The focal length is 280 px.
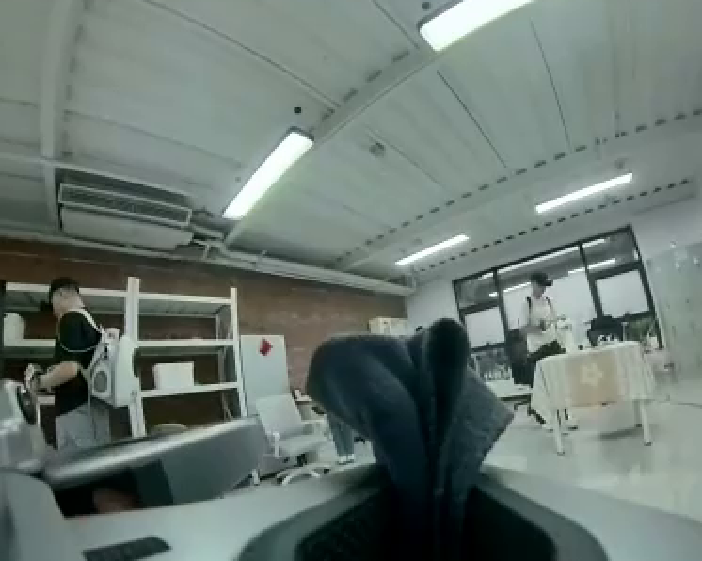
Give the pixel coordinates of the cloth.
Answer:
[413, 386]

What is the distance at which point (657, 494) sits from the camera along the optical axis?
621 millimetres

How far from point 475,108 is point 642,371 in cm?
249.9

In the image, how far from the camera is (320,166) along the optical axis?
2.806 meters

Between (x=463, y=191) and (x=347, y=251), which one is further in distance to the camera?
(x=347, y=251)

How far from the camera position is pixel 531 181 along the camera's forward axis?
9.178 feet

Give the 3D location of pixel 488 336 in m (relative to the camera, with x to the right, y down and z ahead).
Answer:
(2.452, 0.972, 4.600)

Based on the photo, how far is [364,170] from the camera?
2.904m

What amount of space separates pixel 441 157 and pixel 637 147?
2.165 m

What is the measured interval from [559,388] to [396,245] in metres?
3.036

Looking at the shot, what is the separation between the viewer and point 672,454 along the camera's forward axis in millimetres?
827

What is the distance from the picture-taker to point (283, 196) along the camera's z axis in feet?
10.502

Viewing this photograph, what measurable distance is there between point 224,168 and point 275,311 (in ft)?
6.730

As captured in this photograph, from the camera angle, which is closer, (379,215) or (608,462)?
(608,462)

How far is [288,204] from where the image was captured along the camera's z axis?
3336 mm

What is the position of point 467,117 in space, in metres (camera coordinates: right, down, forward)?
(0.935, -1.469, 2.221)

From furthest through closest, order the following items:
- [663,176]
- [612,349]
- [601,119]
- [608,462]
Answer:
[663,176]
[601,119]
[612,349]
[608,462]

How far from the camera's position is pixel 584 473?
114.8cm
